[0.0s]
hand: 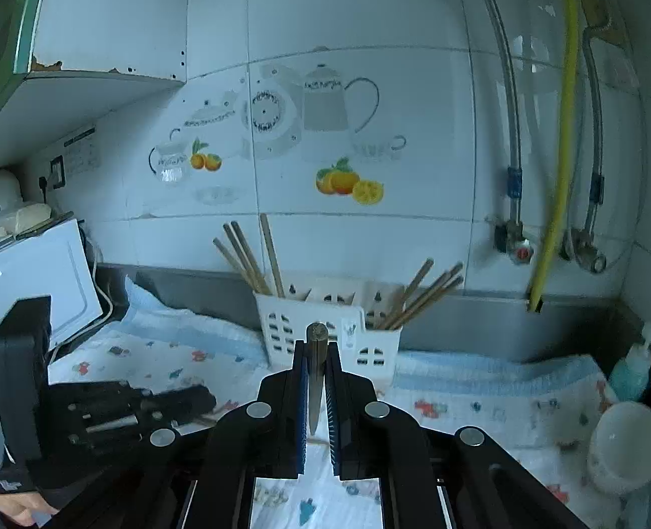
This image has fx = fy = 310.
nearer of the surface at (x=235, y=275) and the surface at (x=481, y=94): the surface at (x=481, y=94)
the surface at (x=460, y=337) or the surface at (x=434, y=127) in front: the surface at (x=434, y=127)
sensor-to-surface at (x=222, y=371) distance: 0.453 metres
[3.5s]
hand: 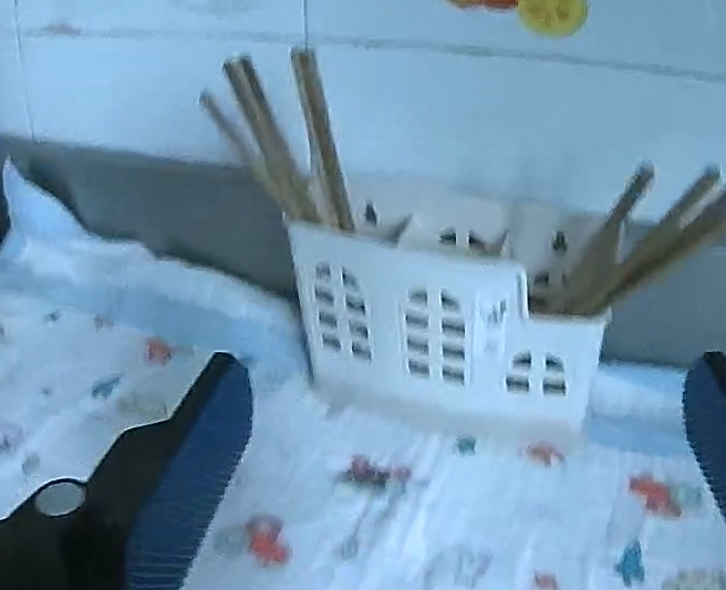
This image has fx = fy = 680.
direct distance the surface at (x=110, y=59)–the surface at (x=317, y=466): 0.383 metres
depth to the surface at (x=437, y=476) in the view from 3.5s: 0.411 metres
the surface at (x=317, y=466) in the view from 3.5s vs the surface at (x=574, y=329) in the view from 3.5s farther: the surface at (x=317, y=466) in the view from 3.5s
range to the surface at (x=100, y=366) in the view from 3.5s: 0.508 metres
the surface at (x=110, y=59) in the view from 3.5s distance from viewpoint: 0.545 metres
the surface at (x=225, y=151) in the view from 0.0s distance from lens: 0.462 metres
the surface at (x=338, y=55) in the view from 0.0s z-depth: 0.368 metres
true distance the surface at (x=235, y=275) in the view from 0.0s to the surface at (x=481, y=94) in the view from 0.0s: 0.494 metres
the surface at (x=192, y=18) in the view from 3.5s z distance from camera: 0.493 metres
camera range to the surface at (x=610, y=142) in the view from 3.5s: 0.422 metres
